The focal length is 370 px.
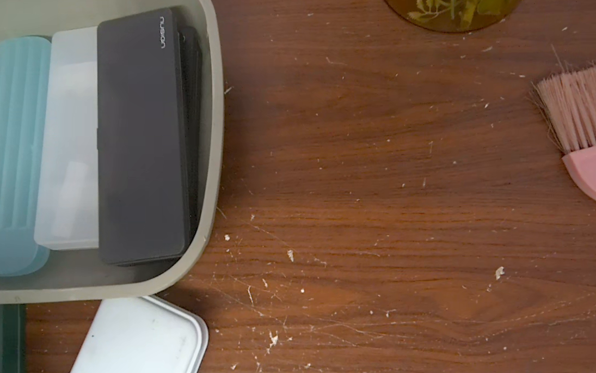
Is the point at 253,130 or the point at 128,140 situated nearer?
the point at 128,140

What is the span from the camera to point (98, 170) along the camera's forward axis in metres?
0.284

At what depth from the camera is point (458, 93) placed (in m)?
0.366

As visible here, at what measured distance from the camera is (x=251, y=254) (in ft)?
1.032

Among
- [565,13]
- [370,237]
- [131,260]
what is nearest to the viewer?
[131,260]

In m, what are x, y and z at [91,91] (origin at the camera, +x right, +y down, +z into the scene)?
(-0.194, -0.083, 0.331)

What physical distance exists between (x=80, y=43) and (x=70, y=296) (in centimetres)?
23.6

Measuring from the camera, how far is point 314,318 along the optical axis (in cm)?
29.8

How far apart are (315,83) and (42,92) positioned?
0.861 ft

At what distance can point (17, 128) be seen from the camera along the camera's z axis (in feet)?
1.055

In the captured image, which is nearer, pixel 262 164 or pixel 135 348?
pixel 135 348

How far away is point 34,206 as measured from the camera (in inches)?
11.77

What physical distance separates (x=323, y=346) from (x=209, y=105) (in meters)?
0.203

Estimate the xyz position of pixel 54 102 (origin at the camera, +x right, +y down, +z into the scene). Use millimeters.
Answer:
(-232, -74, 329)

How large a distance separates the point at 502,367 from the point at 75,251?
369 mm

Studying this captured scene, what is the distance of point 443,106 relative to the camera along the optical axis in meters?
0.362

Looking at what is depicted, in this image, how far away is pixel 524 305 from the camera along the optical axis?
0.307 m

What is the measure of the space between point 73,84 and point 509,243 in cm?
40.6

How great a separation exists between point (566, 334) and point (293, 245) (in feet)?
0.707

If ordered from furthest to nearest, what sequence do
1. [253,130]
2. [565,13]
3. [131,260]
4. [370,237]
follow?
[565,13] > [253,130] > [370,237] > [131,260]

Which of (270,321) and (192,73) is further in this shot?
(192,73)

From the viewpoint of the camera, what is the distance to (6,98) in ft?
1.084

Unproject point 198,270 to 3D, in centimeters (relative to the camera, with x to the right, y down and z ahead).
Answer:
(-8.9, 7.0, 31.0)
